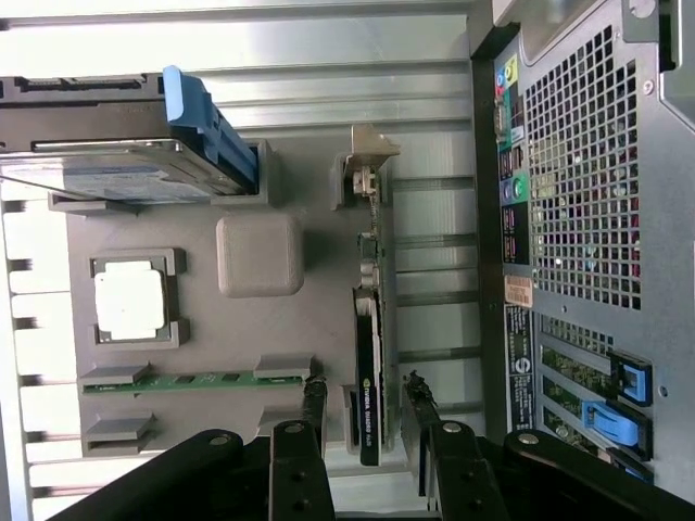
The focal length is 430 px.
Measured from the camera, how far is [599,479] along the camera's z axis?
3.27 inches

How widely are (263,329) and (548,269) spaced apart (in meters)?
0.180

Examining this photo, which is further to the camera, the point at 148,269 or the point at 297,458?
the point at 148,269

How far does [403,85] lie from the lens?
0.291m

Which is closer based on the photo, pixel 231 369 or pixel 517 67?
pixel 517 67

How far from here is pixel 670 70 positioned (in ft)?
0.467

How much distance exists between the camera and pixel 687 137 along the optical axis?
13.1 centimetres

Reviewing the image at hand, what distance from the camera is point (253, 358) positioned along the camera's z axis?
0.291m

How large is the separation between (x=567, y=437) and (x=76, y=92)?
11.42 inches

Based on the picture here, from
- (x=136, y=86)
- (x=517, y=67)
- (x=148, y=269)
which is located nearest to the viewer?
(x=136, y=86)

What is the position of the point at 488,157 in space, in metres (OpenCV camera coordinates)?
(0.092, -0.070, 0.276)

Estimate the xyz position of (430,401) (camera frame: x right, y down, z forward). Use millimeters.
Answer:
(25, 41, 129)

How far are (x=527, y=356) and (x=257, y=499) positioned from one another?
235 mm

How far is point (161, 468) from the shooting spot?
0.086 m

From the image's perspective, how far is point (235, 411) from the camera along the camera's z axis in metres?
0.290

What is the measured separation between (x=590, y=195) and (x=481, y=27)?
5.37 inches

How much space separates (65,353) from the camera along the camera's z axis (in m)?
0.292
